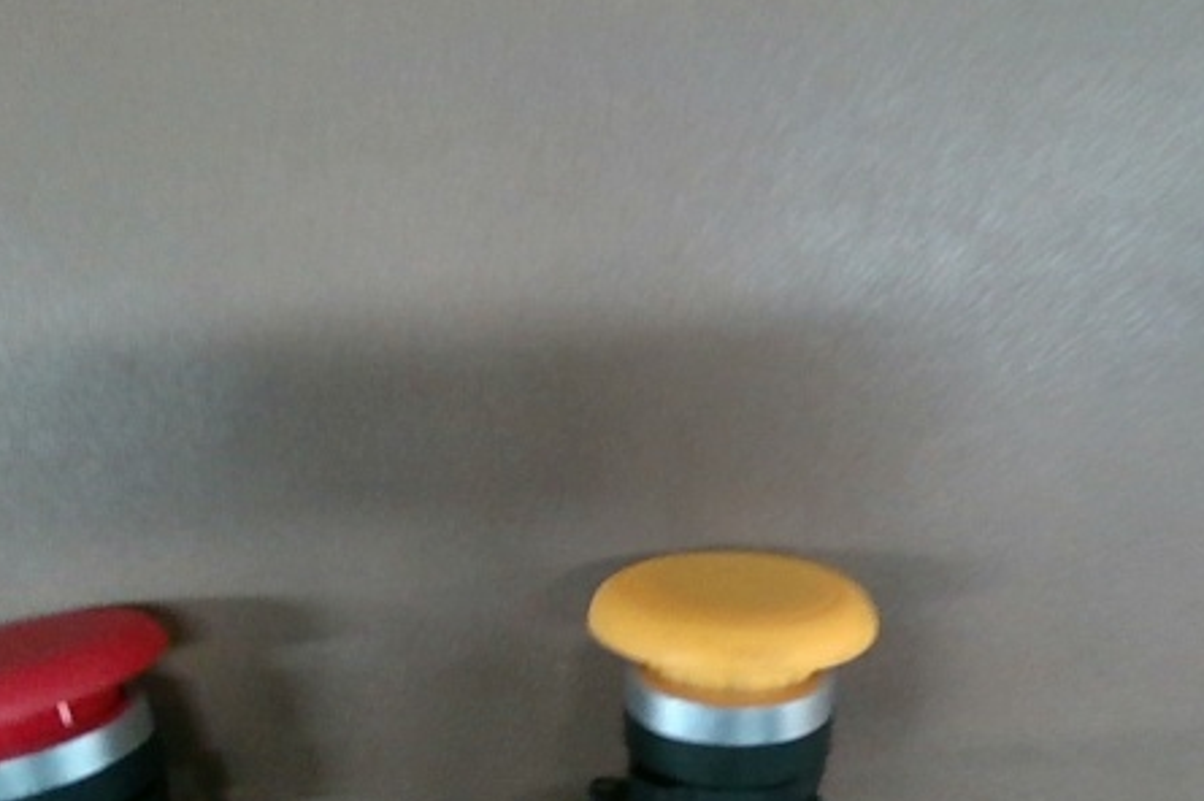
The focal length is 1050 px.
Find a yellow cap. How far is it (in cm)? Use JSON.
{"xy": [734, 629], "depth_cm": 13.7}
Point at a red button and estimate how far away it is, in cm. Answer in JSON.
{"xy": [6, 691], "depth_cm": 13.9}
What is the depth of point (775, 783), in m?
0.141
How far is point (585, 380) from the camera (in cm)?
15.6
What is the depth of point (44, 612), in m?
0.164
